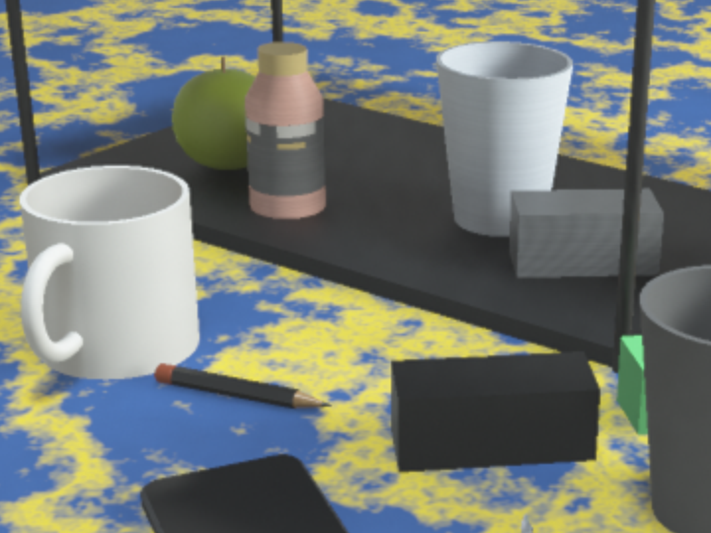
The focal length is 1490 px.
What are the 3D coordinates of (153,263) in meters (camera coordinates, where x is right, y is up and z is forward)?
(-0.101, 0.001, 0.776)

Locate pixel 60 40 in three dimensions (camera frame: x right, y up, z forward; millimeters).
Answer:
(-259, 200, 1384)

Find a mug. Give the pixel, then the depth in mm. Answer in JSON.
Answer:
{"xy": [109, 271], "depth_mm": 768}

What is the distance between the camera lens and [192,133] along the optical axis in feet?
3.320

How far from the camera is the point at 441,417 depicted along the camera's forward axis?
2.264 feet

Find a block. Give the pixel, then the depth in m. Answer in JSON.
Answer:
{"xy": [579, 233], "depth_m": 0.864}

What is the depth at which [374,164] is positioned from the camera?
3.453 ft

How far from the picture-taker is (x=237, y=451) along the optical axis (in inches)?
28.46

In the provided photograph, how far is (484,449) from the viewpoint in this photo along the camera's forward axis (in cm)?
69.9

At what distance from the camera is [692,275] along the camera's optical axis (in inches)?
25.86

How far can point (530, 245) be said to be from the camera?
866 mm

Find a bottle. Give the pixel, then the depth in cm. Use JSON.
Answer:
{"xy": [285, 135], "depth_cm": 94.0}

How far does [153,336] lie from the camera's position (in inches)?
31.11

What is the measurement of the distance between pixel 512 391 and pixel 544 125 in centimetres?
25.9
